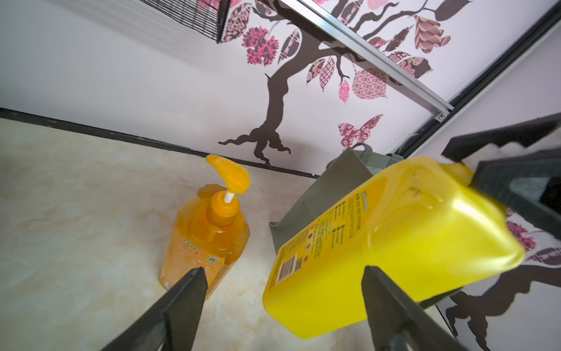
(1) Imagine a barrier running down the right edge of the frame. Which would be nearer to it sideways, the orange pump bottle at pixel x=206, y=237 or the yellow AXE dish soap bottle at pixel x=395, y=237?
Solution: the yellow AXE dish soap bottle
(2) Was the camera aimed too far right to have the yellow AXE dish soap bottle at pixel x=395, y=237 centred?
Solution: no
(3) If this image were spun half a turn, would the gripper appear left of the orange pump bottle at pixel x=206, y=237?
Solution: yes
